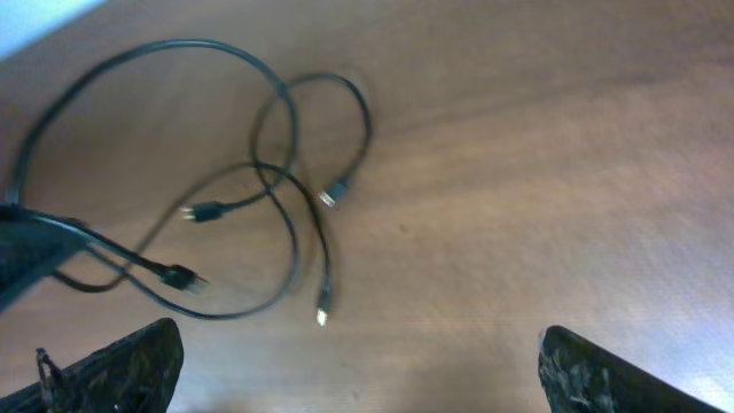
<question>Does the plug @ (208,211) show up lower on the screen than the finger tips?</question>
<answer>no</answer>
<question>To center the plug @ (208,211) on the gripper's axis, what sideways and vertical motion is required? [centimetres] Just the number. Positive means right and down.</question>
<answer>(-19.1, 12.3)</answer>
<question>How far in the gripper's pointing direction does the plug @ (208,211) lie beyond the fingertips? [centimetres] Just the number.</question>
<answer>33.4</answer>
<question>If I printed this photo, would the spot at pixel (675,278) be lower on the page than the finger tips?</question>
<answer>no</answer>
